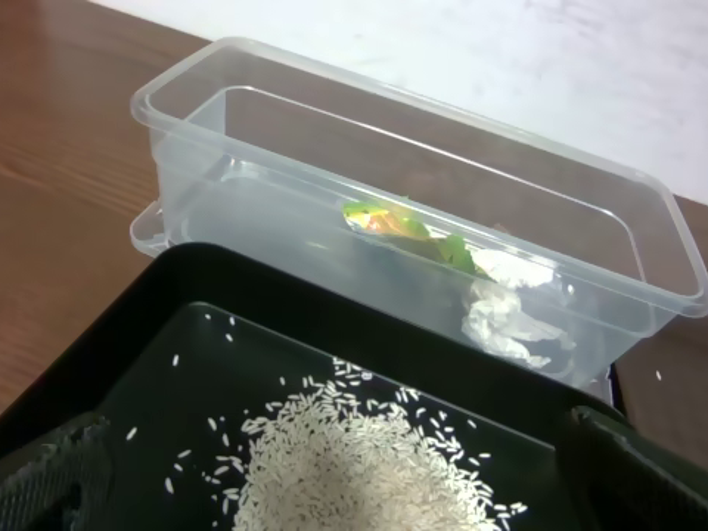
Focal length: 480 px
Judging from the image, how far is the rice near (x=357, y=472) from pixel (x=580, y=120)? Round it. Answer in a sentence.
In the real scene, the rice near (x=357, y=472) and pixel (x=580, y=120) are separated by 50 cm, point to point.
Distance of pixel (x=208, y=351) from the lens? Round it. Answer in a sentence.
In camera coordinates, pixel (x=208, y=351) has a depth of 26 cm.
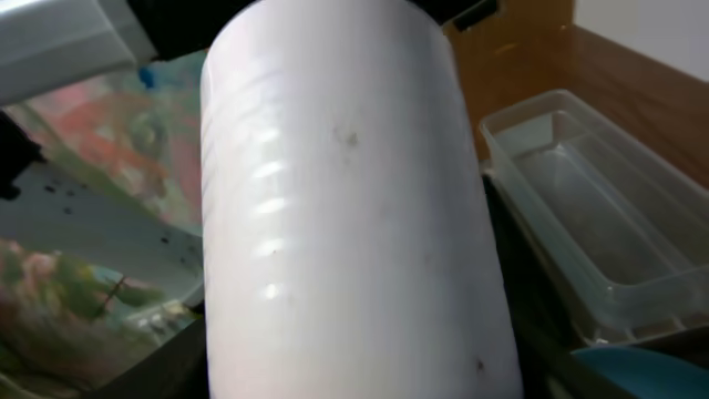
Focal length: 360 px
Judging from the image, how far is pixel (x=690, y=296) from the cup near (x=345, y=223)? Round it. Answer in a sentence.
In the real scene, pixel (x=690, y=296) and the cup near (x=345, y=223) are separated by 42 cm, point to point.
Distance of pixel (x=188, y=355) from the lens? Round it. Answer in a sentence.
In camera coordinates, pixel (x=188, y=355) has a depth of 8 cm.
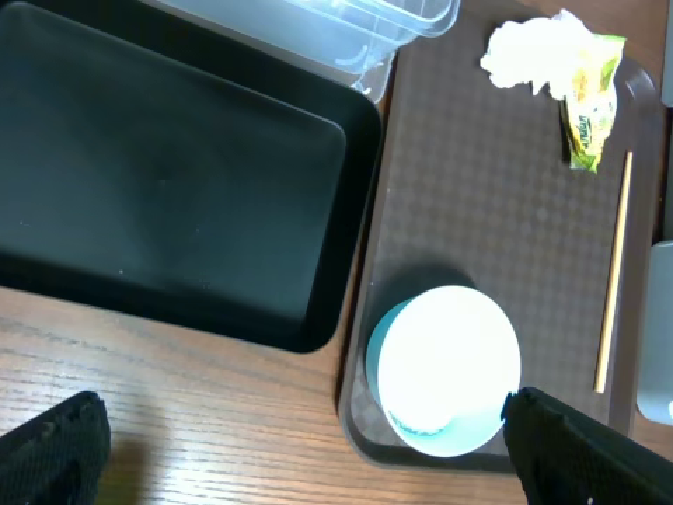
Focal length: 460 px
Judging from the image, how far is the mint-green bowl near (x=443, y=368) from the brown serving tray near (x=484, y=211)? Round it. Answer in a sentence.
In the real scene, the mint-green bowl near (x=443, y=368) and the brown serving tray near (x=484, y=211) are separated by 14 cm, point to point.
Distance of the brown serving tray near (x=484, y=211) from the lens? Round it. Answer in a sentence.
In camera coordinates, the brown serving tray near (x=484, y=211) has a depth of 41 cm.
